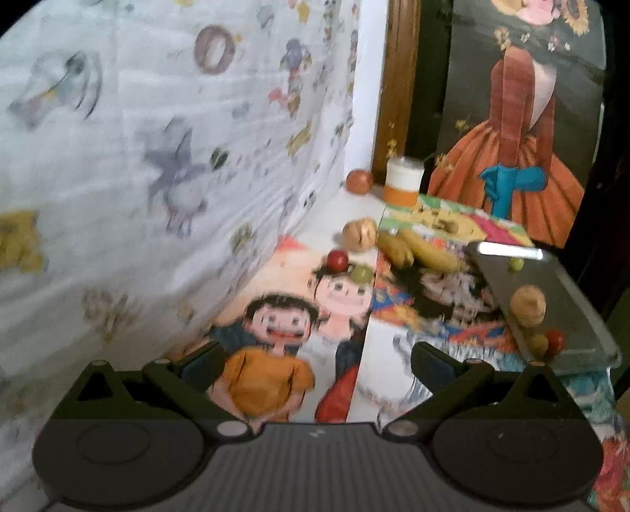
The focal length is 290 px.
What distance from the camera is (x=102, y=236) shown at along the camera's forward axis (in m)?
0.112

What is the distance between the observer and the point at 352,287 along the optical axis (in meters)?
0.353

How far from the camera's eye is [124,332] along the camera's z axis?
0.137 m

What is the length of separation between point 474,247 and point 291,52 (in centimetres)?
42.0

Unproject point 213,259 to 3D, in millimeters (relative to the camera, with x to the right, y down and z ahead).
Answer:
(-76, -9, 204)

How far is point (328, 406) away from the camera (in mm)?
210

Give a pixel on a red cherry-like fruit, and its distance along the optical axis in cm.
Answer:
[555,339], 25.1 cm

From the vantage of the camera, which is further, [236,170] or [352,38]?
[352,38]

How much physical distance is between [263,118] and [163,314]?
171 millimetres

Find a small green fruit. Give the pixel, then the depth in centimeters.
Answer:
(517,264), 41.2 centimeters

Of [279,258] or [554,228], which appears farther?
[554,228]

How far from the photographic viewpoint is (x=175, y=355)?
203 mm

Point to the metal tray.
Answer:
(579, 315)

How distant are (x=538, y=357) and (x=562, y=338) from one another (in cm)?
4.5

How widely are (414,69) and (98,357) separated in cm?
76.3

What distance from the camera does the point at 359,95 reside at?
24.32 inches

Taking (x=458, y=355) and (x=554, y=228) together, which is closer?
(x=458, y=355)

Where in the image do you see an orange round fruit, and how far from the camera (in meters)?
(359, 181), 0.648 meters

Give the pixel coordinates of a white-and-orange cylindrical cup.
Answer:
(404, 179)

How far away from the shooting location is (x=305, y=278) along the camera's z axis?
35.8cm

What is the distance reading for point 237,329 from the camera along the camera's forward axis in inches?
10.48

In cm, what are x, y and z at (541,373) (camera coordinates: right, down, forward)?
(7.1, 3.2, 6.8)

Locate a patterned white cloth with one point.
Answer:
[158, 138]
